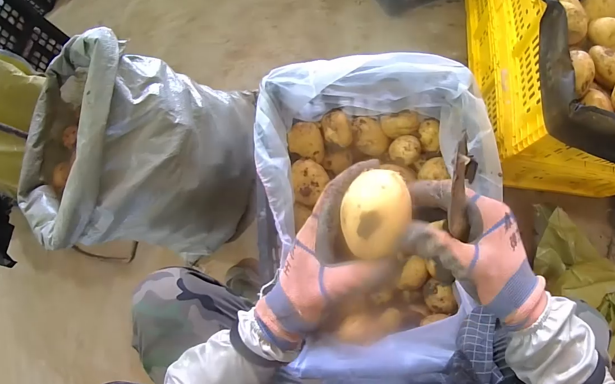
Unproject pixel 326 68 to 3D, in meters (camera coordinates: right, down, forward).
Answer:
(0.022, -0.193, 0.520)

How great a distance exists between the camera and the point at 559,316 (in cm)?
21.2

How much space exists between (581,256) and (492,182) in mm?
349

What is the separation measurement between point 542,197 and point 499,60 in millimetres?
362

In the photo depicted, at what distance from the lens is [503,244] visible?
23.0 centimetres

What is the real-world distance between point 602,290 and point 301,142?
27.54 inches

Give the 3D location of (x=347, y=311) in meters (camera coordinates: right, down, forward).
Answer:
(0.071, 0.226, 0.629)

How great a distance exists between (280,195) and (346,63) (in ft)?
0.752

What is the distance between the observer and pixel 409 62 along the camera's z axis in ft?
1.622

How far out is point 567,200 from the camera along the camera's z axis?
698mm

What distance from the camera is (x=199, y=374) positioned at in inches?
11.57

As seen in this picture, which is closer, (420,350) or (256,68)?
(420,350)

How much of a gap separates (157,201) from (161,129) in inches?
4.48

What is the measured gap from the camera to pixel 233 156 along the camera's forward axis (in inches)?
26.29

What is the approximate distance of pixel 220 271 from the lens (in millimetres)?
815

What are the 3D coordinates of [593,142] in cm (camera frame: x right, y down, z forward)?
(37.7, -8.0, 34.7)

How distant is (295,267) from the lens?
11.09 inches

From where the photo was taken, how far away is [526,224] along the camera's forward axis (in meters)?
0.699

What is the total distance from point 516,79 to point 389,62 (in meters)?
0.237
